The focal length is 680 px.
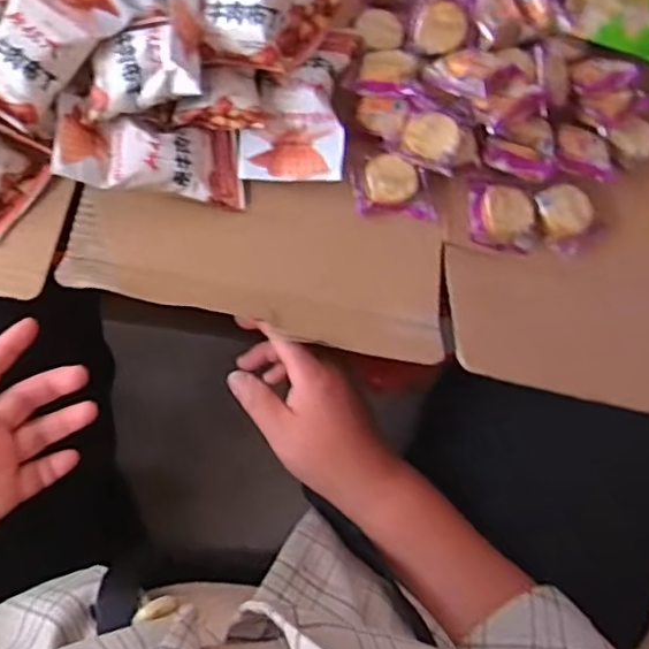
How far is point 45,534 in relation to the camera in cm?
55.2

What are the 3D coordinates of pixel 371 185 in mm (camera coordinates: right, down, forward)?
(32, -108, 522)

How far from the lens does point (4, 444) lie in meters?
0.428

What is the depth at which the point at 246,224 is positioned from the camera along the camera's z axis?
51.2cm

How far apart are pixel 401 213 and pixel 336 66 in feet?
0.411

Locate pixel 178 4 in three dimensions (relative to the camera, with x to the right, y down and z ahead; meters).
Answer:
(-0.102, -0.227, 0.444)

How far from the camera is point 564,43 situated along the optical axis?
581 mm

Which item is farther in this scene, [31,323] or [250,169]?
[250,169]

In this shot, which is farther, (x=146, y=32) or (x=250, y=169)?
(x=250, y=169)

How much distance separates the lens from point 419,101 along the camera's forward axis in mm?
539

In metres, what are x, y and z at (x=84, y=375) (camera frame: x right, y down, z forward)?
(-0.158, 0.033, 0.432)

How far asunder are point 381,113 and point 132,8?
0.685ft

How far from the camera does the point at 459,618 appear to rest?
0.464m

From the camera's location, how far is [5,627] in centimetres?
40.2

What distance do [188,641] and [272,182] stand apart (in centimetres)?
32.3

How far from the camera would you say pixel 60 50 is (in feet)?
1.406

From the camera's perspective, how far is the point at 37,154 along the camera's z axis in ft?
1.527

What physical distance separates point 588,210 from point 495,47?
15.0 centimetres

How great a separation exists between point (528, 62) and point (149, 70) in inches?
11.95

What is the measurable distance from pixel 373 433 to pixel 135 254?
212 mm
